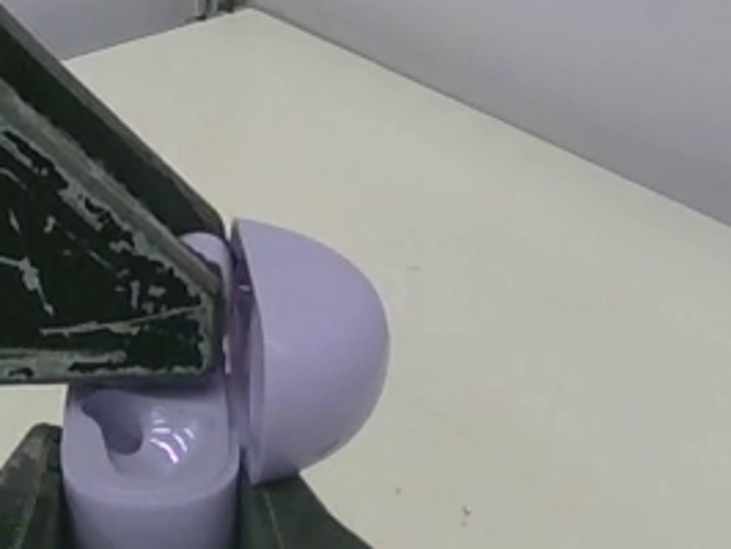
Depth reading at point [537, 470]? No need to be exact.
18 in
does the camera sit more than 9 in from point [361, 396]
No
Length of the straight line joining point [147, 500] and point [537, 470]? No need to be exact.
15 in
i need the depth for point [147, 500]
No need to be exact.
4 in
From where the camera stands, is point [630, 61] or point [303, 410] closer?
Point [303, 410]
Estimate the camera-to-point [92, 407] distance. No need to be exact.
5 in
